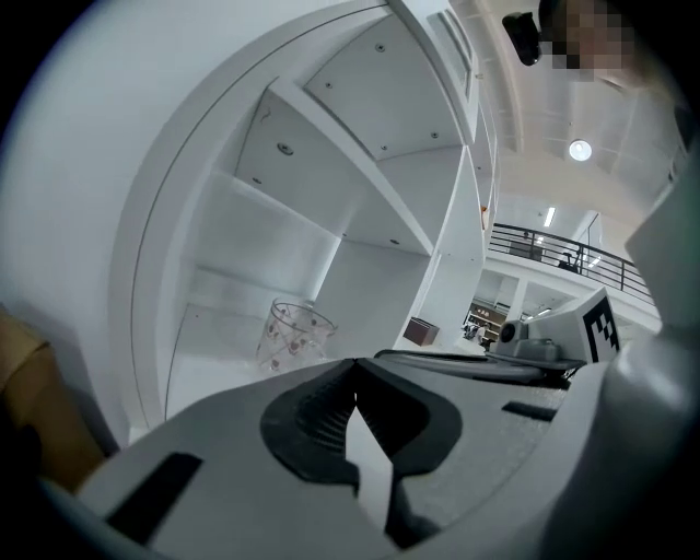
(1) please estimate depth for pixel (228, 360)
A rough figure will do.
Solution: 0.17 m
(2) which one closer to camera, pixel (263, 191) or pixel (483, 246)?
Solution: pixel (263, 191)
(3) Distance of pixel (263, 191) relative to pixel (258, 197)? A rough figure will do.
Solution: 0.03 m
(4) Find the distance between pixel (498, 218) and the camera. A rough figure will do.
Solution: 3.77 m
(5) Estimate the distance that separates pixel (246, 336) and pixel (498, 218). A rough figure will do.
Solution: 6.00 m
